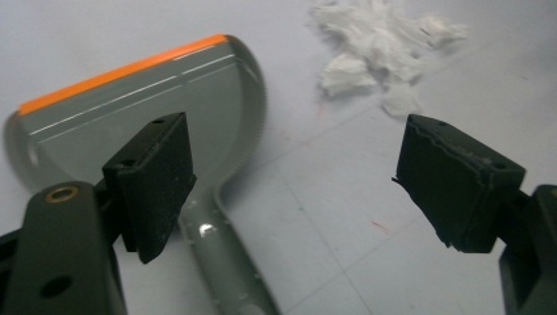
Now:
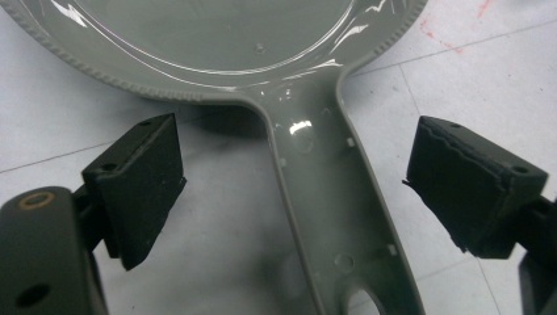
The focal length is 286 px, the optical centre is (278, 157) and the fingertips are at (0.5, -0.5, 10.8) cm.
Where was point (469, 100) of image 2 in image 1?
[320, 172]
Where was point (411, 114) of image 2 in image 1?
[285, 190]
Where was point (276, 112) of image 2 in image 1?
[186, 216]
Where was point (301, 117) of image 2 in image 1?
[206, 221]
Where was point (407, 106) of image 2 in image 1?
[281, 186]
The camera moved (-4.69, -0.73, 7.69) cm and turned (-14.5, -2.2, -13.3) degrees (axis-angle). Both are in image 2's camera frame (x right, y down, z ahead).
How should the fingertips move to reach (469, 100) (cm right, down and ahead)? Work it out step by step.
Match in image 1: (320, 172)
Lens distortion: small
With the camera's turn undone = (320, 172) rotated by (14.5, 2.2, 13.3) degrees = (336, 110)
Shift in x = 336 - 469 = -133 px
Pixels from centre = 336 - 278 = 58 px
Depth = (focal length · move right - pixels from centre · move ahead) / shift = (286 · (-4.69) - 58 · 7.69) / (-133) = (-1341.34 - 446.02) / (-133) = -1787.36 / (-133) = 13.4 cm
Right of the camera = (x - centre x) · depth / focal length = (469 - 278) · 13.4 / 286 = 8.9 cm
Down from the camera = (y - centre y) · depth / focal length = (100 - 157) · 13.4 / 286 = -2.7 cm
Offset = (right, down, depth) - fingertips = (8.9, -2.7, 13.4) - (0.5, -0.5, 10.8) = (8.4, -2.2, 2.6) cm
Is that point where the fingertips would close? no
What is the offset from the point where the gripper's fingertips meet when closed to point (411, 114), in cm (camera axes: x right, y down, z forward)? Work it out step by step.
Match in image 1: (285, 190)
Lens distortion: small
With the camera's turn undone = (285, 190) rotated by (14.5, 2.2, 13.3) degrees = (297, 120)
Shift in x = 297 - 411 = -114 px
Pixels from centre = 297 - 278 = 19 px
Depth = (focal length · move right - pixels from centre · move ahead) / shift = (286 · (-4.69) - 19 · 7.69) / (-114) = (-1341.34 - 146.11) / (-114) = -1487.45 / (-114) = 13.0 cm
Right of the camera = (x - centre x) · depth / focal length = (411 - 278) · 13.0 / 286 = 6.0 cm
Down from the camera = (y - centre y) · depth / focal length = (114 - 157) · 13.0 / 286 = -2.0 cm
Offset = (right, down, depth) - fingertips = (6.0, -2.0, 13.0) - (0.5, -0.5, 10.8) = (5.5, -1.5, 2.2) cm
Is that point where the fingertips would close? no
